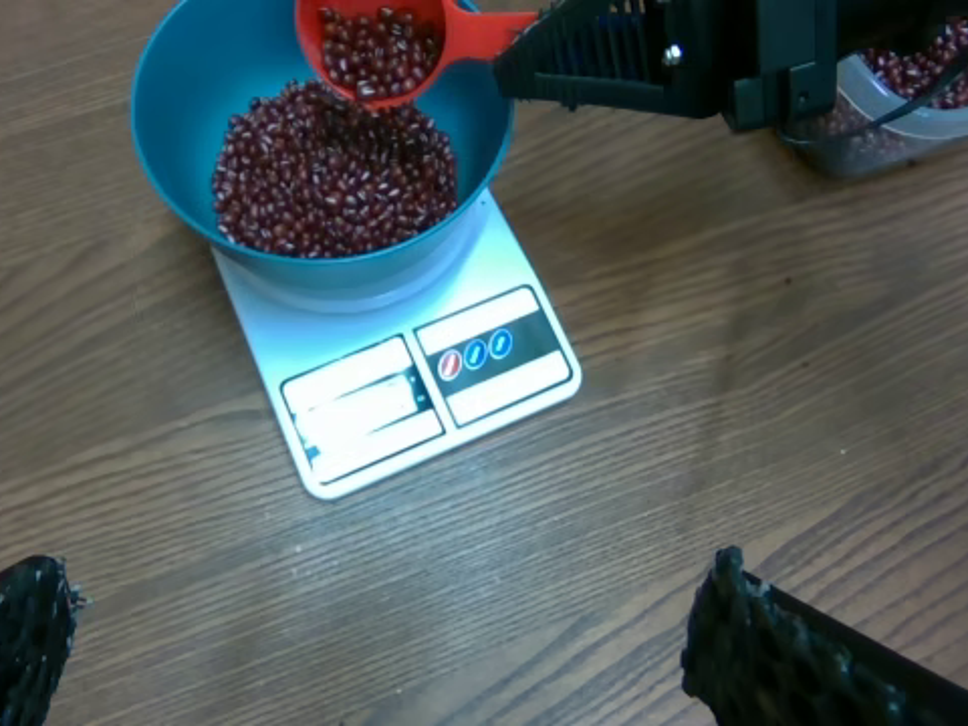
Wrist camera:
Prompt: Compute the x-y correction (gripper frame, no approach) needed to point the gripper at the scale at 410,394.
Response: 1.0 cm right; 8.5 cm down

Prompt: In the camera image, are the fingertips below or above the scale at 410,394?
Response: Below

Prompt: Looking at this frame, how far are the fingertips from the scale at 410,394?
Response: About 23.4 cm

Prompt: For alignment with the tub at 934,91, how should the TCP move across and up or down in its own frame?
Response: 29.4 cm right; 5.0 cm up

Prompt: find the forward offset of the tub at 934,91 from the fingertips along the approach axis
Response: About 31.0 cm

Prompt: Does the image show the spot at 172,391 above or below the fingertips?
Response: Above

